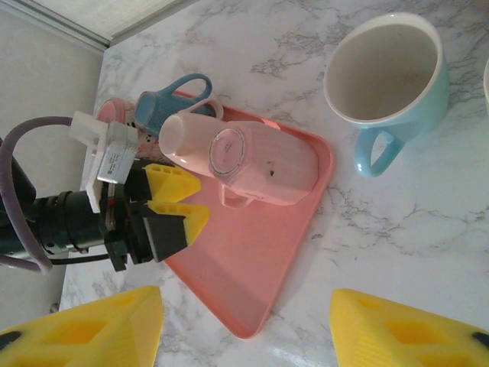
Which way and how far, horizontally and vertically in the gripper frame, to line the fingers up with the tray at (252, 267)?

0.7 cm to the right and 18.6 cm down.

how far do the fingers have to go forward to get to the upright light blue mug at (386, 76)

21.8 cm.

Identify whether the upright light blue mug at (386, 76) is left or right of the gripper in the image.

Right.

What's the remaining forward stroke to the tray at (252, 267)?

24.0 cm.

